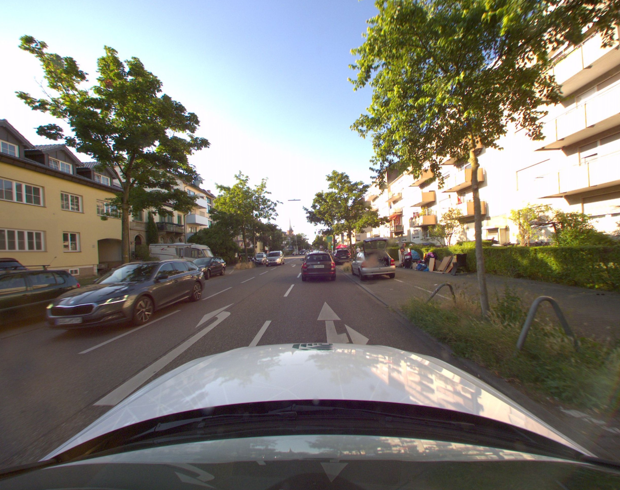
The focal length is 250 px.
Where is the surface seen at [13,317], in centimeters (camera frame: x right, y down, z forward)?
(-711, 173, 588)

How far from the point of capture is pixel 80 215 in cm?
1970

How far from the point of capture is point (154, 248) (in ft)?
85.9

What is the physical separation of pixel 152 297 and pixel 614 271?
11089 mm

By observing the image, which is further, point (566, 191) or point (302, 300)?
point (566, 191)

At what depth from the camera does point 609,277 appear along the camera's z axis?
6020mm

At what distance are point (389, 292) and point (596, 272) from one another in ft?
16.6

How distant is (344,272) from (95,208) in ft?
70.8

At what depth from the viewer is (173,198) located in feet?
39.3

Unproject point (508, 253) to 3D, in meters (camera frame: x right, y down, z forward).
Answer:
(7.20, 0.33, 8.97)

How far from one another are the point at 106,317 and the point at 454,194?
28226mm

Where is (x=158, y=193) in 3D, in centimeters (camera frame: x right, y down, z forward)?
(-720, -241, 1177)

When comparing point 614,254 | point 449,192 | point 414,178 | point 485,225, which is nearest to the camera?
point 414,178

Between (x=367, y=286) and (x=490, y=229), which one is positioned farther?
(x=490, y=229)

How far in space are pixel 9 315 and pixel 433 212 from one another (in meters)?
32.5

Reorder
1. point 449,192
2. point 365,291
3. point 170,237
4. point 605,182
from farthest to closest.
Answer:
point 170,237 > point 449,192 > point 605,182 > point 365,291

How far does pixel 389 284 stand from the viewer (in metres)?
10.1

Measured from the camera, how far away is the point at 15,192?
700 inches

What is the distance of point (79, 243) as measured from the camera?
64.0ft

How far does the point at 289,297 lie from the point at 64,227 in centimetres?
2056

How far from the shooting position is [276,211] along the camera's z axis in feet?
82.5

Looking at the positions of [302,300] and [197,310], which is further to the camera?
[302,300]

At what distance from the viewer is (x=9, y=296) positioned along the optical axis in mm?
5765
